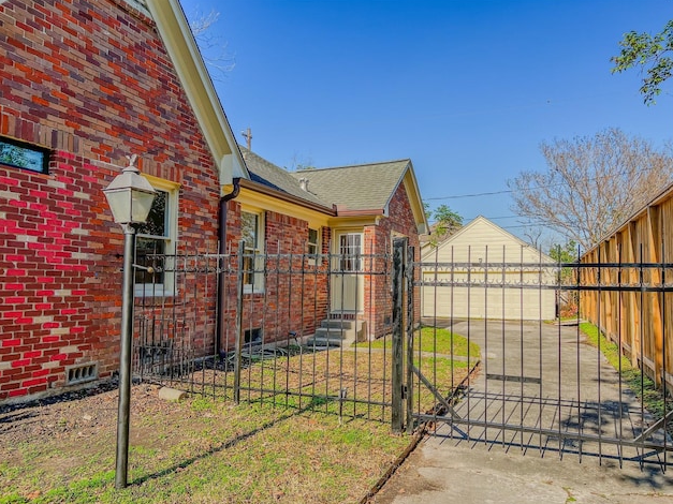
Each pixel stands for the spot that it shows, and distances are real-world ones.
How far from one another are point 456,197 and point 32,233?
3551cm

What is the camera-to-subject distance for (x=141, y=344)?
20.2 ft

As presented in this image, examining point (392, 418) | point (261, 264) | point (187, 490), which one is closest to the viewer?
point (187, 490)

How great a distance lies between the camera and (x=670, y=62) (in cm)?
574

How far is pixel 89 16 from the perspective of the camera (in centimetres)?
560

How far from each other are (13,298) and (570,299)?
24850mm

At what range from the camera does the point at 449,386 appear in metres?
6.40

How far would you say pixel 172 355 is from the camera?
6.19 meters

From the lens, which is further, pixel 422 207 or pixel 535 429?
pixel 422 207

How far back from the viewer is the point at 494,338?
13690 millimetres

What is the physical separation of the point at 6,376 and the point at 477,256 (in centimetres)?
2143

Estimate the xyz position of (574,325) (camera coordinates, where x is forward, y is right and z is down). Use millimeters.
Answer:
(17725, 10246, 3157)

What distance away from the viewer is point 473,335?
14.3m

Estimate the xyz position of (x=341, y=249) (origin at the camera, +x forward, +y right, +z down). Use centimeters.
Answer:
(1255, 16, -8)

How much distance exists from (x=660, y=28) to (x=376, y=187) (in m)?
8.13

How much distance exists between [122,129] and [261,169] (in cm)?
551

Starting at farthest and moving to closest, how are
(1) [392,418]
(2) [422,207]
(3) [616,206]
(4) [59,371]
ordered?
(3) [616,206] → (2) [422,207] → (4) [59,371] → (1) [392,418]

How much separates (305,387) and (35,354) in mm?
3387

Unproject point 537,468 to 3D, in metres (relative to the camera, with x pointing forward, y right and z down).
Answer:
(3.62, 1.76, 1.90)

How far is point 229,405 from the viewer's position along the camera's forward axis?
514cm

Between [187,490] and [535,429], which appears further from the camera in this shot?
[535,429]

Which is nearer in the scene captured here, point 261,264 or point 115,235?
point 115,235

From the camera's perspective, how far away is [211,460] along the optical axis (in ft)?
11.7
